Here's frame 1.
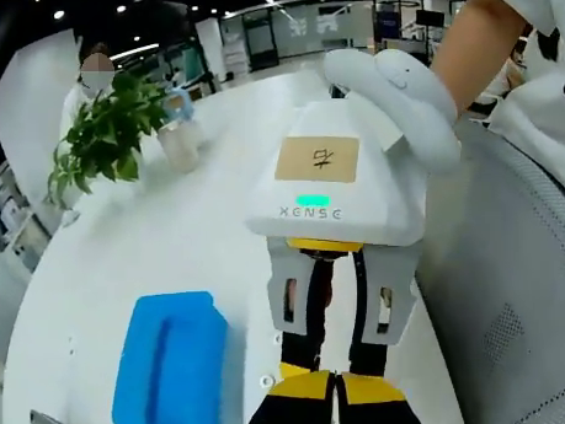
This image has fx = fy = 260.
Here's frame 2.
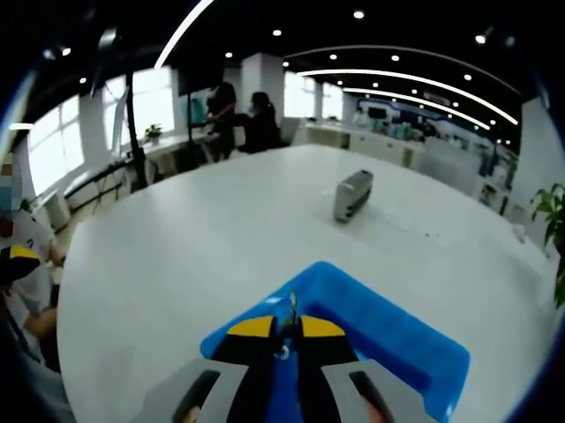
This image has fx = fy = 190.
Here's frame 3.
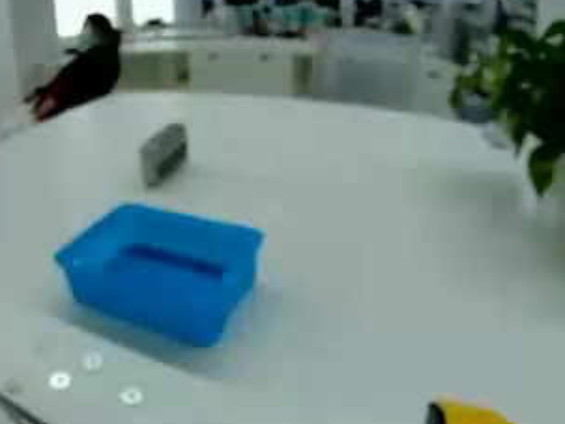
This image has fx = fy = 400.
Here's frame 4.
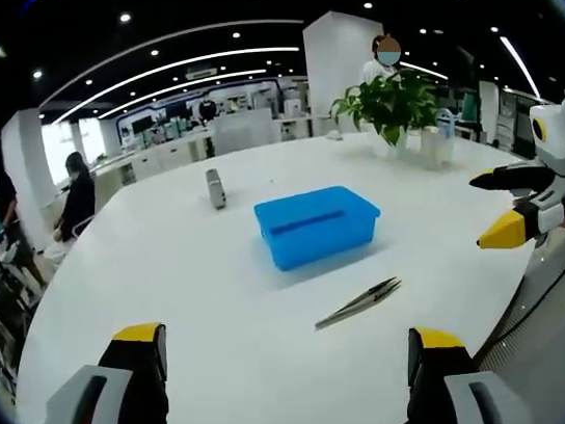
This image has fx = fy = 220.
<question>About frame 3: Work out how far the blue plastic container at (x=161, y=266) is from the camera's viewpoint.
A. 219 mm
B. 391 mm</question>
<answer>B</answer>
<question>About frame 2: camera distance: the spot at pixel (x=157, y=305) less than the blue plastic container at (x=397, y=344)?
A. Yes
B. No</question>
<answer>B</answer>
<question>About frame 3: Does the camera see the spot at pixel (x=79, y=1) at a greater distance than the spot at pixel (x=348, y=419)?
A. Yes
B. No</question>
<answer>A</answer>
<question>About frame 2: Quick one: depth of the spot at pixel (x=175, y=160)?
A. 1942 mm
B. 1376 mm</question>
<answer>A</answer>
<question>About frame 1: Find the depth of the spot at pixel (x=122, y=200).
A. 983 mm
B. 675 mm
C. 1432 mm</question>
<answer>B</answer>
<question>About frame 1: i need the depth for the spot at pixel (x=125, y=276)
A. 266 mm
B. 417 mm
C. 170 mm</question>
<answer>B</answer>
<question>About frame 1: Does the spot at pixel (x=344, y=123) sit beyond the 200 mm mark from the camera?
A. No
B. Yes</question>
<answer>A</answer>
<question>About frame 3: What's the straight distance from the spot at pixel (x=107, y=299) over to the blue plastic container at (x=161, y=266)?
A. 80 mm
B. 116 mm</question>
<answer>A</answer>
